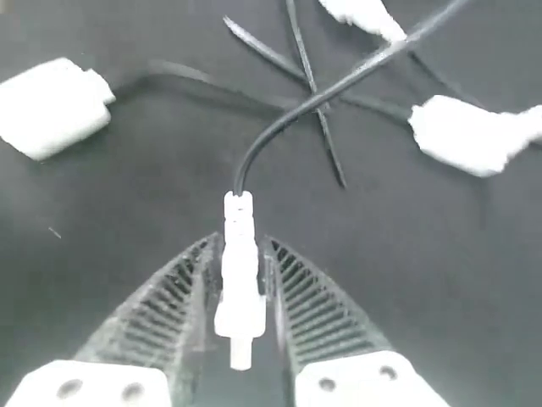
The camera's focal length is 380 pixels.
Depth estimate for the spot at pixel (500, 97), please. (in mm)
~261 mm.
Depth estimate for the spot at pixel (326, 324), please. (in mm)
~92 mm.
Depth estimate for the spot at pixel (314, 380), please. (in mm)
~76 mm.
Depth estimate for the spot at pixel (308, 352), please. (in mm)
~85 mm.
